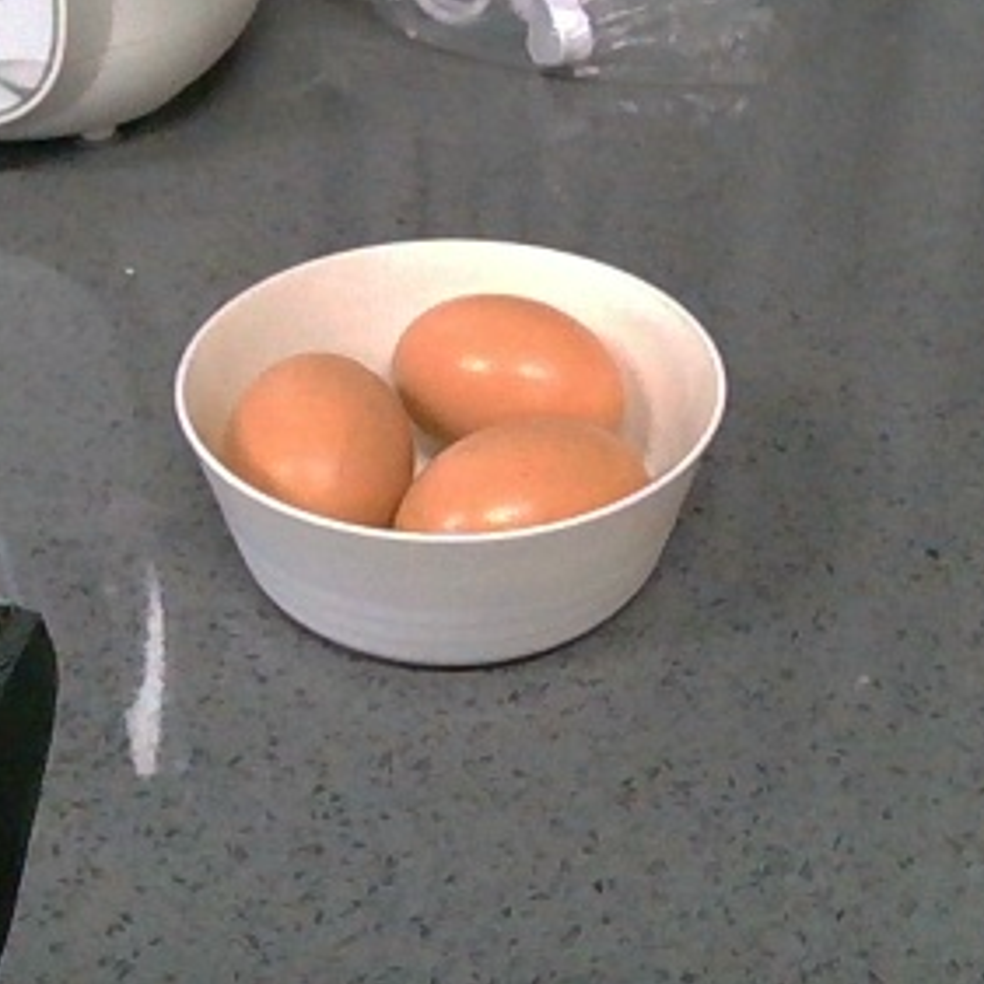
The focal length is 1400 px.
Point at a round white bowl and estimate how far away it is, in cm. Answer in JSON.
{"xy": [411, 597], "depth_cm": 27.0}
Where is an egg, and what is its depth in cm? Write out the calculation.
Pixel: (316, 428)
Opposite edges: (242, 392), (411, 477)
Span in the image = √((411 − 242)² + (477 − 392)²) = 189 px
True span ≈ 4.2 cm
Distance = focal length × true span ÷ span in the image = 1400 × 4.2 ÷ 189 = 31.1 cm
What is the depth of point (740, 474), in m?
0.351
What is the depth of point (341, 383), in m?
0.306
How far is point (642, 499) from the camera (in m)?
0.273
